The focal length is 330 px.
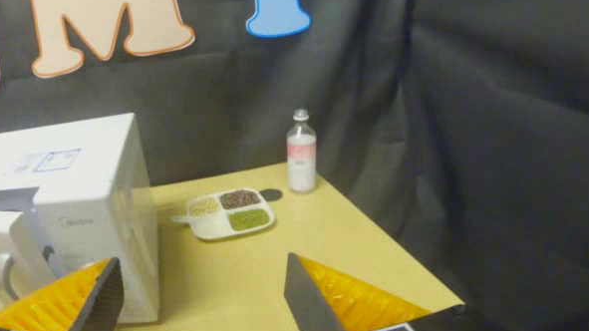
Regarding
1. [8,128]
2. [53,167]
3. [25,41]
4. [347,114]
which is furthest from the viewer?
[347,114]

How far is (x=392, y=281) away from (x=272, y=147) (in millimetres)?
468

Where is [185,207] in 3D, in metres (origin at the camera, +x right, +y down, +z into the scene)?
(-0.219, 0.102, 0.633)

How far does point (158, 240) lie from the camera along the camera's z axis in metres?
0.530

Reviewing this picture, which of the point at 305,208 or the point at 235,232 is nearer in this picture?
the point at 235,232

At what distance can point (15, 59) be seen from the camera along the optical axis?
0.448m

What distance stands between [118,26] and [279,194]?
0.519 m

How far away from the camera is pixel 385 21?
0.741m

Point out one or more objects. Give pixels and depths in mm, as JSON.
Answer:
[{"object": "microwave", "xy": [58, 181], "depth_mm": 251}, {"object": "table", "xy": [257, 322], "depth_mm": 383}, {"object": "small bottle", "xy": [300, 151], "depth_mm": 639}]

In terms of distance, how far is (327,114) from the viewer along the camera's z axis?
80.0 centimetres

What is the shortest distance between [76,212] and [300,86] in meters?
0.597

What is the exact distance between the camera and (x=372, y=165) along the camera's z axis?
95.0cm

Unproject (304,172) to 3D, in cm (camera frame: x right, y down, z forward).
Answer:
(2.1, 1.8, 66.2)

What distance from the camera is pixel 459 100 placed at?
2.448 ft

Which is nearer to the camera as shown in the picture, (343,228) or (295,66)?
(343,228)

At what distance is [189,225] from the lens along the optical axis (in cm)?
56.6

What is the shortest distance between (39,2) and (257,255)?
696 mm

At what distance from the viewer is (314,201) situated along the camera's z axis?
0.661 m
